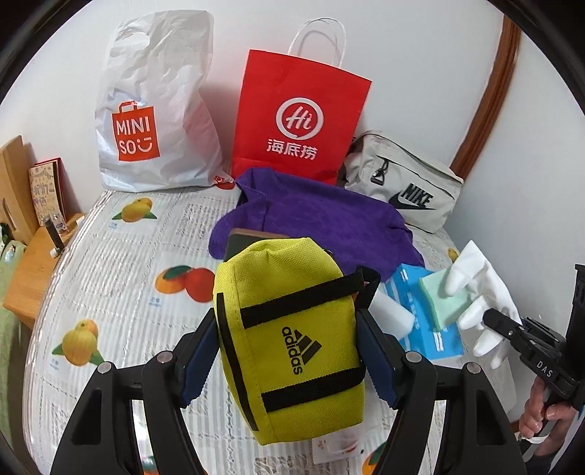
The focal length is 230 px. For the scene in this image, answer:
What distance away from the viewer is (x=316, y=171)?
1.460ft

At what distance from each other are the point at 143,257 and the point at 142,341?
0.124m

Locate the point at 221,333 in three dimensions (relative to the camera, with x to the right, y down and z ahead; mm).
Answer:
(-33, 39, 102)

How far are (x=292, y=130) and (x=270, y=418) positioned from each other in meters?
0.423

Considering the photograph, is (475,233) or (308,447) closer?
(308,447)

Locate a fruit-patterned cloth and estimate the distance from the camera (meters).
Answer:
(110,277), 0.235 meters

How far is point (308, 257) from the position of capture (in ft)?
0.383

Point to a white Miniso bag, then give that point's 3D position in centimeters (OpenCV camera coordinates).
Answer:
[153,110], at (-19.4, -20.6, 22.8)

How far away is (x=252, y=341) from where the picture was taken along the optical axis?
0.102 m

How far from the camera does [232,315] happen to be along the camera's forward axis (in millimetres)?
102

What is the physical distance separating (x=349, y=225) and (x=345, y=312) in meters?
0.345

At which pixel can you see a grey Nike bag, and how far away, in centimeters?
[406,186], 45.4 centimeters

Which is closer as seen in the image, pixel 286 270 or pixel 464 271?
pixel 286 270

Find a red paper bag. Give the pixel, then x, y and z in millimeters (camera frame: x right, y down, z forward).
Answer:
(300, 120), at (22, -246, 359)

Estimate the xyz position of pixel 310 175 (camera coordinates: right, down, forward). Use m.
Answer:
(0.045, -0.165, 0.452)

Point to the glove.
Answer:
[483, 288]

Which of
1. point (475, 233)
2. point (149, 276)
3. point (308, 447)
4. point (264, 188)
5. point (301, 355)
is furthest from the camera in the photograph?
point (475, 233)

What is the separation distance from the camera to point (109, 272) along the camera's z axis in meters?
0.239

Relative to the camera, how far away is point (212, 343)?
0.316 ft

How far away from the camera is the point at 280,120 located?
1.176 ft

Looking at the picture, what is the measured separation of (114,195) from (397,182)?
0.606 m

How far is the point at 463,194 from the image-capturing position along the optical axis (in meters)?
0.606
